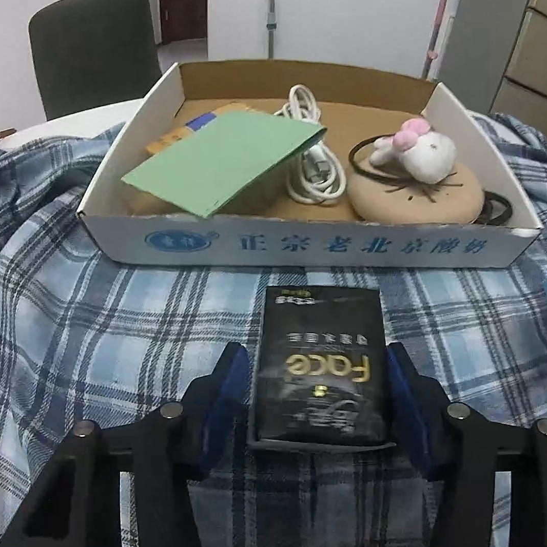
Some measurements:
Input: Were the green card at [199, 172] swapped with the black tissue pack at [319, 383], would the green card at [199, 172] move toward the right side of the frame?
A: no
B: yes
Output: B
Input: If the black tissue pack at [319, 383] were nudged slightly to the left from the camera's view, would the black tissue pack at [319, 383] and the green card at [199, 172] end up further apart or closer together?
A: further apart
B: closer together
Output: B
